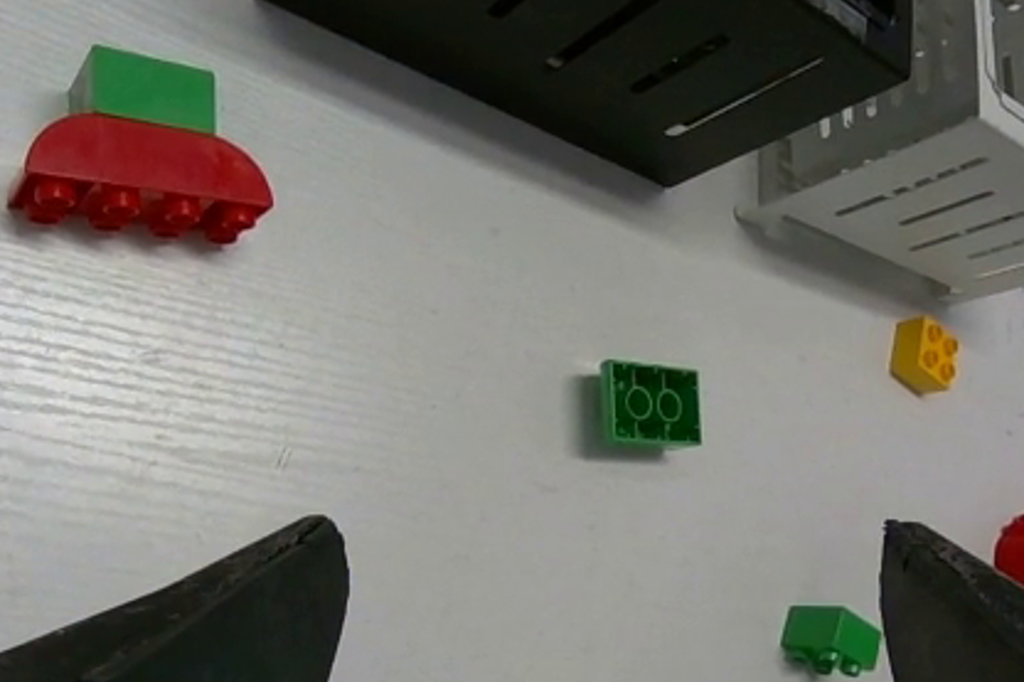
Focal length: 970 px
Sharing only one half of the picture, right or left, which half would mostly leave out the red arched lego located at (112, 171)?
Right
Filling the blank in 'the green lego located at (828, 638) is to the ___ of the small lime plastic brick located at (648, 400)', which word makes it true, left or right?
Right
If the small lime plastic brick located at (648, 400) were put where the red arched lego located at (112, 171) is and the red arched lego located at (112, 171) where the small lime plastic brick located at (648, 400) is, would the red arched lego located at (112, 171) be moving away from the camera?
Yes
To pass between the small lime plastic brick located at (648, 400) and the green lego located at (828, 638) without going around either, which side of the green lego located at (828, 638) should the fingers skim past, right or left?
Left
With the camera looking straight north, which compass direction, west or east, leads from the yellow square brick located at (921, 348) toward the red arched lego located at (112, 171)?
West
Turning the camera which way, right or left, would fail to move the white slotted container located at (1003, 171) toward the centre of the frame?
Left
